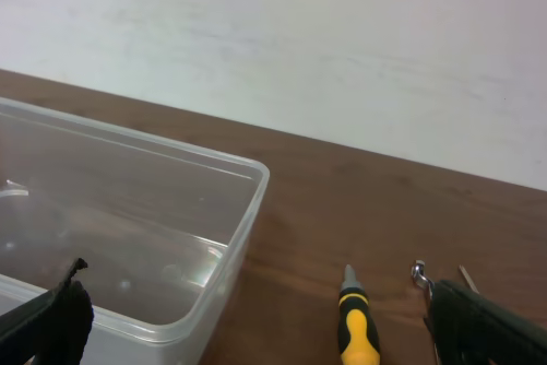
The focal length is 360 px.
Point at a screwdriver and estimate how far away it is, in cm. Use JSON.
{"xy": [358, 336], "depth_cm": 25.5}
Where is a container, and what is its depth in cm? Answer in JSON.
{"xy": [47, 186], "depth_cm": 38.3}
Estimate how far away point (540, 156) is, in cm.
53.9
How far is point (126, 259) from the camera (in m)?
0.325
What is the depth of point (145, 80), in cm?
65.3
